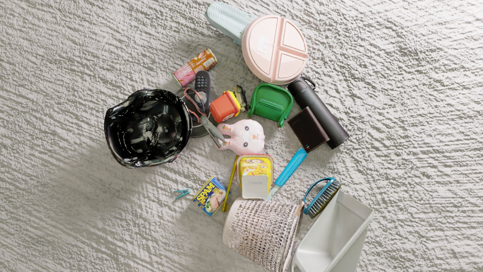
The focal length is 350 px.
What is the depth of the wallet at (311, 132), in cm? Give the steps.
Endpoints: (297, 114), (318, 146)
Actual span ~ 12.1 cm
Span in pixels = sqrt((318 - 297)**2 + (146 - 114)**2) = 38 px
Distance from the camera = focal length * actual span / span in pixels = 350 * 12.1 / 38 = 111.4 cm
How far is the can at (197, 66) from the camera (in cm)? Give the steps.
Endpoints: (176, 80), (213, 54)
Actual span ~ 14.8 cm
Span in pixels = sqrt((213 - 176)**2 + (80 - 54)**2) = 45 px
Distance from the camera = focal length * actual span / span in pixels = 350 * 14.8 / 45 = 115.1 cm
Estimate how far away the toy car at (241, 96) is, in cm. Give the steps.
Endpoints: (236, 84), (247, 111)
Actual span ~ 9.2 cm
Span in pixels = sqrt((247 - 236)**2 + (111 - 84)**2) = 29 px
Distance from the camera = focal length * actual span / span in pixels = 350 * 9.2 / 29 = 111.0 cm
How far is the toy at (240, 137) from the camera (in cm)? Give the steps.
Endpoints: (217, 128), (263, 128)
Actual span ~ 14.6 cm
Span in pixels = 263 - 217 = 46 px
Distance from the camera = focal length * actual span / span in pixels = 350 * 14.6 / 46 = 111.1 cm
